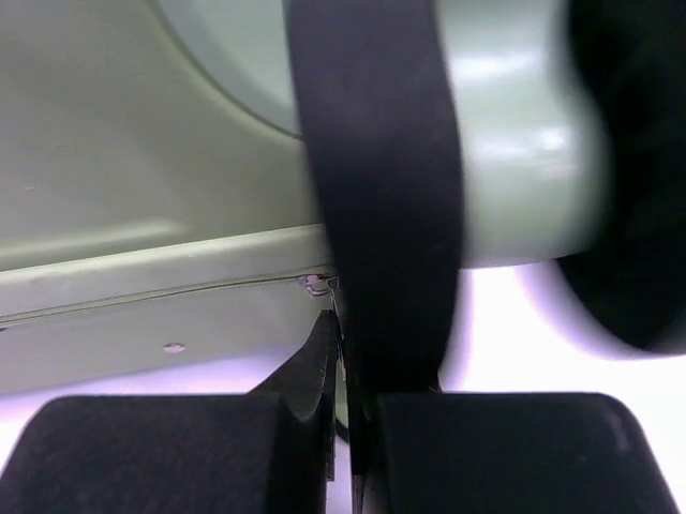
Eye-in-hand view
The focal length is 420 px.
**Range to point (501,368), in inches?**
9.3 inches, roughly.

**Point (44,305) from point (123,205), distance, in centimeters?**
4.0 centimeters

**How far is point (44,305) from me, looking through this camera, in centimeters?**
That's 11.1 centimeters.

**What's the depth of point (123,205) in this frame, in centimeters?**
Roughly 9.8 centimeters.

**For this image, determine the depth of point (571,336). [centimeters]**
Depth: 24.4 centimeters.

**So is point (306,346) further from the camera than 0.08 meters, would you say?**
yes

